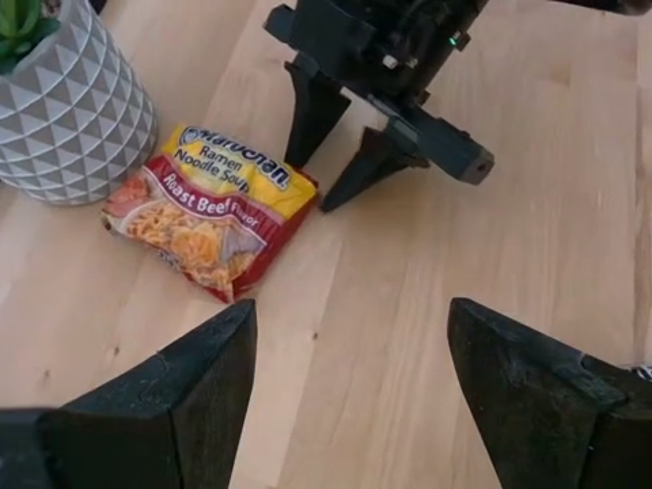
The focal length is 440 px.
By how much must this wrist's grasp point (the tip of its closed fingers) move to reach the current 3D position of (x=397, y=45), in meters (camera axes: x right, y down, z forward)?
(0.029, -0.123, 0.119)

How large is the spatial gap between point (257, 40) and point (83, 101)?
0.180 metres

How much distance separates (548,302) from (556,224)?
56mm

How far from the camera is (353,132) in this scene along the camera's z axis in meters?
0.347

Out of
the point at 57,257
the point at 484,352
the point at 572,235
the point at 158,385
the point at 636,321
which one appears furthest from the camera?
the point at 57,257

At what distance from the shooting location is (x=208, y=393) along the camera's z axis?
0.071m

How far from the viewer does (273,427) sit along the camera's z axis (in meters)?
0.266

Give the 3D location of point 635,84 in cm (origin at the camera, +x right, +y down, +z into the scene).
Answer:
(23.4, -12.1, 33.7)

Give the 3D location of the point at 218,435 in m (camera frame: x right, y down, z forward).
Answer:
(-0.019, 0.034, 0.076)

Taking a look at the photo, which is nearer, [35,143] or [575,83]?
[35,143]

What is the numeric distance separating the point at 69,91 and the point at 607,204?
1.170 ft

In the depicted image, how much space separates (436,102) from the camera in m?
0.350

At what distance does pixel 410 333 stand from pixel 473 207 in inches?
3.98

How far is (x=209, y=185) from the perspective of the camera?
0.297 m

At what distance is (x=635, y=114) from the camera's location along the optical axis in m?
0.327

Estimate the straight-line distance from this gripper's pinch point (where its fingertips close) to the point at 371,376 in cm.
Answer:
17.5

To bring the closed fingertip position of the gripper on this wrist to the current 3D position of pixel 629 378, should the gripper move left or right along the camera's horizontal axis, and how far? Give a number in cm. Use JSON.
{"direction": "right", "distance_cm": 3.9}

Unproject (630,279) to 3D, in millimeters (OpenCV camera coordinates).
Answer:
(193, 22, 280)

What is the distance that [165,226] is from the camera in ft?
0.958

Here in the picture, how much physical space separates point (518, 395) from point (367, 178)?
0.747ft

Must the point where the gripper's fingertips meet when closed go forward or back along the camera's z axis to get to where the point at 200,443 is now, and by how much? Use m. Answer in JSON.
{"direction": "back", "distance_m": 0.041}

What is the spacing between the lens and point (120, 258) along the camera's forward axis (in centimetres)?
32.5

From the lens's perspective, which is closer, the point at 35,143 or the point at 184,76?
the point at 35,143

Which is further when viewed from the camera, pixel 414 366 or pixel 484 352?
pixel 414 366

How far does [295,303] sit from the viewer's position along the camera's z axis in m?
0.297

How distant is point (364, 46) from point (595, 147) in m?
0.203

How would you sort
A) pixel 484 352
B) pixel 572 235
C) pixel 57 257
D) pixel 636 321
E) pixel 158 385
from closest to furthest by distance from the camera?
pixel 158 385
pixel 484 352
pixel 636 321
pixel 572 235
pixel 57 257
